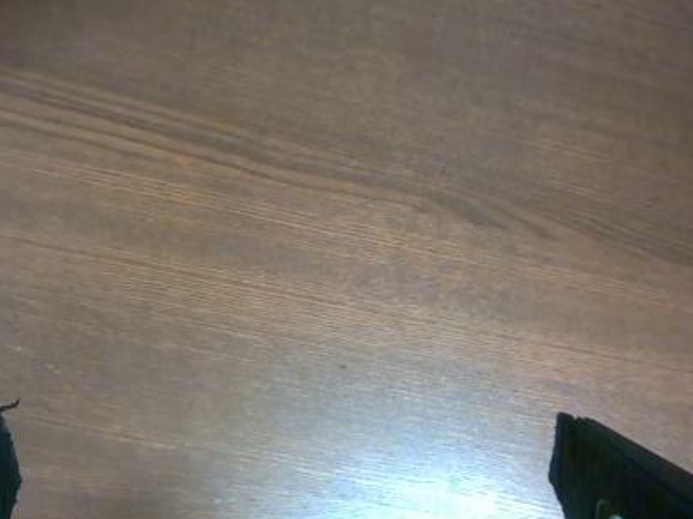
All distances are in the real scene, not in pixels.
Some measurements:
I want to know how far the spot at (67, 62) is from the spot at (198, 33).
Around 8.7 cm.

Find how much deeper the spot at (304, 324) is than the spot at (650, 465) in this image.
Around 28.4 cm.

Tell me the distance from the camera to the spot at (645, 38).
Around 45.1 cm.

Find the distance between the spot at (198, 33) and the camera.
Around 36.1 cm.

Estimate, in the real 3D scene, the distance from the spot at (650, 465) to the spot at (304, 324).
Around 29.3 cm.

